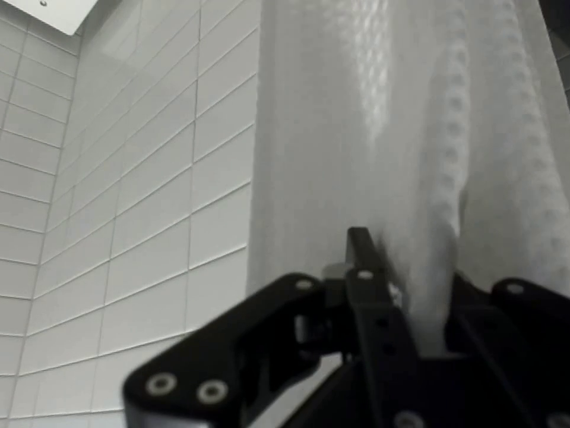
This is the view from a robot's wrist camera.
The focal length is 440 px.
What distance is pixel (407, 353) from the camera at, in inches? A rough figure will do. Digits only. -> 3
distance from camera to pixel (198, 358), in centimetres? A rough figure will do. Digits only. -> 9
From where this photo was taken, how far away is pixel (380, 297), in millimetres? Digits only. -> 115
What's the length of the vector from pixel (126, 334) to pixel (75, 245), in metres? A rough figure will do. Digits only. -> 0.29
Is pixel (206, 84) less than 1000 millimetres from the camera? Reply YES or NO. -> YES.
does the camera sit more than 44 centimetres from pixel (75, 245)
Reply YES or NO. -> YES.
